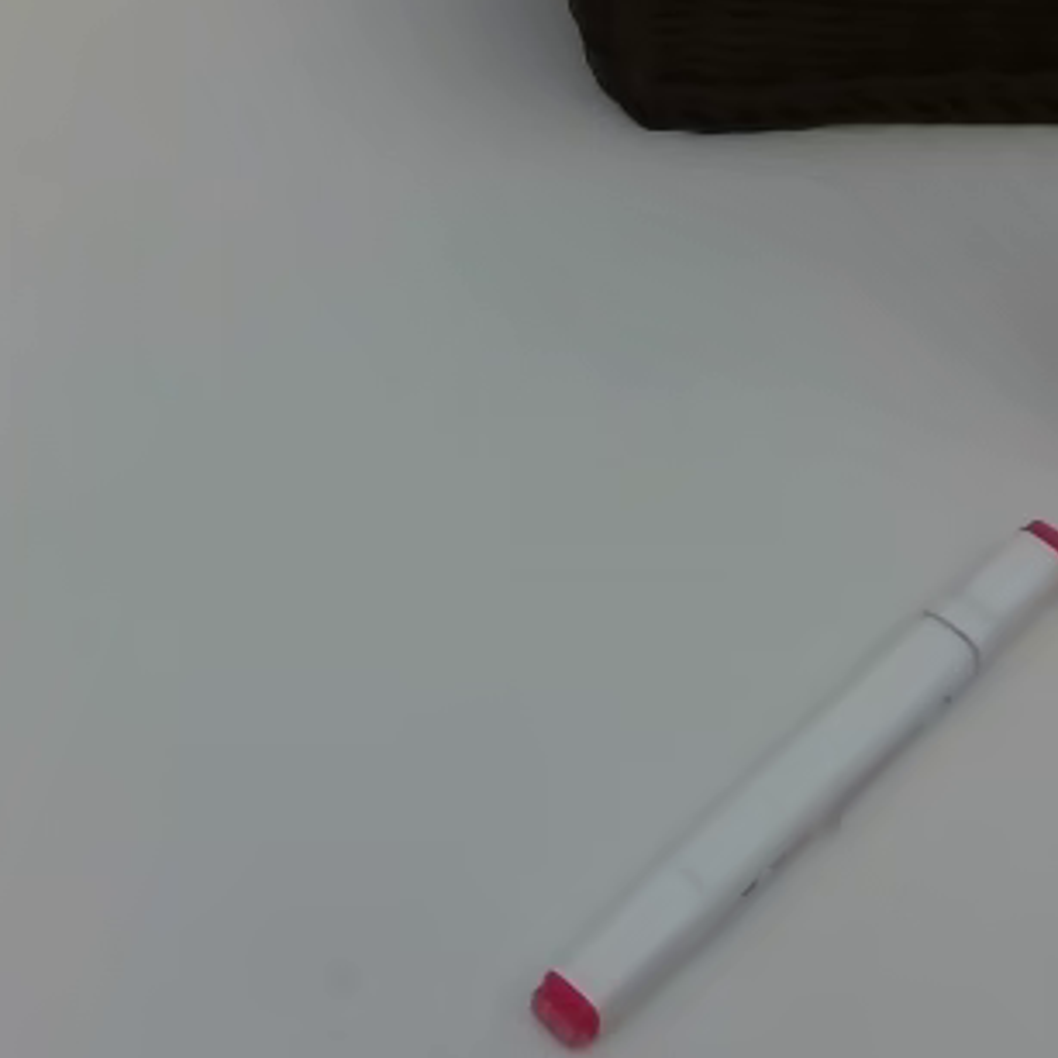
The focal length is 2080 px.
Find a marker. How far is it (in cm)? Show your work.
Pixel: (825, 763)
Opposite edges: (776, 751), (839, 815)
Apparent size = sqrt((839 - 776)**2 + (815 - 751)**2) = 90 px
True size ~ 1.6 cm
Depth = focal length * true size / apparent size = 2080 * 1.6 / 90 = 37.0 cm
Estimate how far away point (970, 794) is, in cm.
39.2
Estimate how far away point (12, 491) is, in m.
0.450
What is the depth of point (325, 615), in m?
0.425
